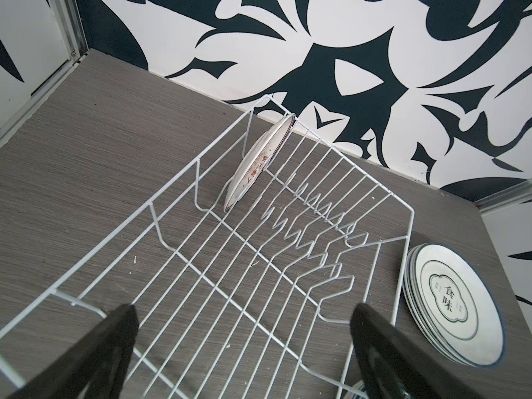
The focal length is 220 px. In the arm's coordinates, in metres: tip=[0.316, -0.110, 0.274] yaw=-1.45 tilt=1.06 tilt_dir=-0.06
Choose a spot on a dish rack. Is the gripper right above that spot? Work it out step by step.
Dish rack: at (254, 291)
Going straight down, the gripper lands at: (179, 334)
Gap right in the image ≈ 0.108 m
Gap up in the image ≈ 0.055 m
Image right, in the arm's axes = (cos(yaw), sin(yaw)) = (cos(-1.45), sin(-1.45)) = (0.121, -0.993)
Image up, in the arm's axes = (-sin(yaw), cos(yaw)) = (0.993, 0.121)
Move = gap right × image right + gap up × image up = 0.108 × (0.121, -0.993) + 0.055 × (0.993, 0.121) = (0.068, -0.101) m
New position = tip + move = (0.316, -0.110) + (0.068, -0.101) = (0.384, -0.211) m
Distance to move = √(0.068² + (-0.101)²) = 0.122 m
Lined up (within 0.02 m)? 0.122 ≥ 0.02, so no
